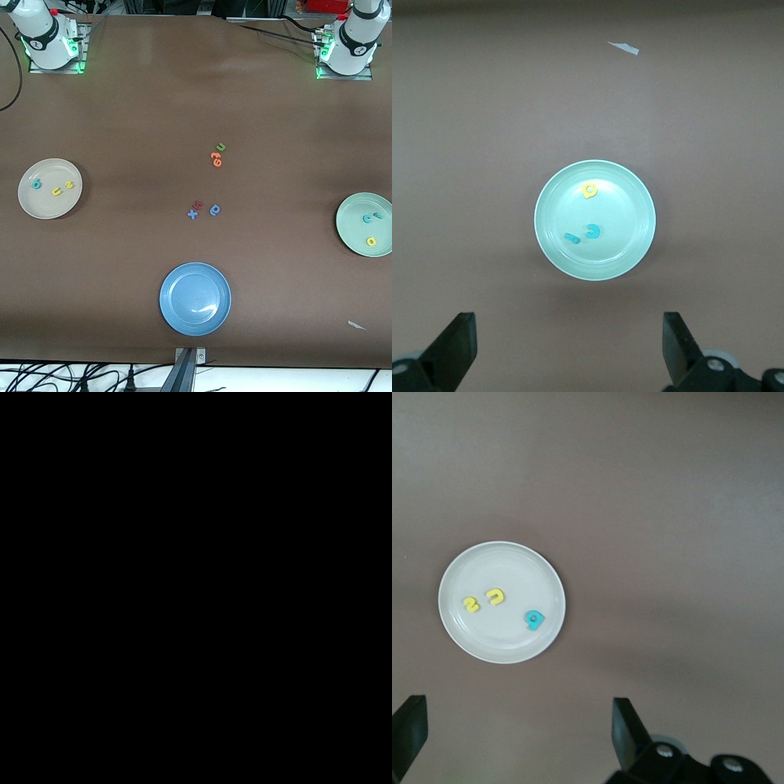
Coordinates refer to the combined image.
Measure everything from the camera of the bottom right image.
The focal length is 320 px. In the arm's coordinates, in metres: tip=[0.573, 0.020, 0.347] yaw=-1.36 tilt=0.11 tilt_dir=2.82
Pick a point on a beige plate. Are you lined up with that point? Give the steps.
Beige plate: at (500, 642)
Where the gripper would land: (546, 582)
Offset right in the image ≈ -0.077 m
Offset up in the image ≈ -0.104 m
Image right, in the arm's axes = (cos(yaw), sin(yaw)) = (cos(-1.36), sin(-1.36)) = (0.209, -0.978)
Image up, in the arm's axes = (-sin(yaw), cos(yaw)) = (0.978, 0.209)
Move = offset right × image right + offset up × image up = -0.077 × (0.209, -0.978) + (-0.104) × (0.978, 0.209) = (-0.118, 0.054) m
Goal = tip + move = (0.573, 0.020) + (-0.118, 0.054) = (0.455, 0.074) m
Distance to move = √((-0.118)² + 0.054²) = 0.130 m
Lined up (within 0.02 m)? 0.130 ≥ 0.02, so no
